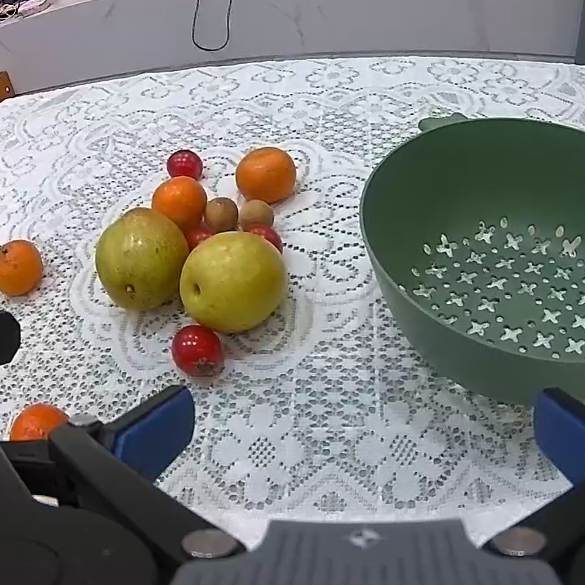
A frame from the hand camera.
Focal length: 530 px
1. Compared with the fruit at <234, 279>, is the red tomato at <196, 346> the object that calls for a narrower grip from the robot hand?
yes
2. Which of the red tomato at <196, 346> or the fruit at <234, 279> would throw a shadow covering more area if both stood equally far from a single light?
the fruit
